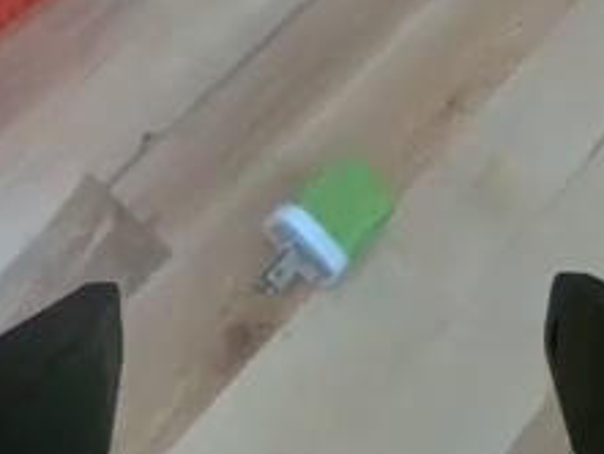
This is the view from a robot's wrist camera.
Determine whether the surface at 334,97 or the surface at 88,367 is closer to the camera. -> The surface at 88,367.
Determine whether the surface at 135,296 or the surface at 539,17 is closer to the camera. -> The surface at 135,296.
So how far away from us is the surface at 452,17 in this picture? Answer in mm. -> 357 millimeters.
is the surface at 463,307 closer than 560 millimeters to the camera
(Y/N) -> Y.
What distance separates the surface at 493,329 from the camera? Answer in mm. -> 330 millimeters.
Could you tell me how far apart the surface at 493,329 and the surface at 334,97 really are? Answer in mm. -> 104 millimeters.
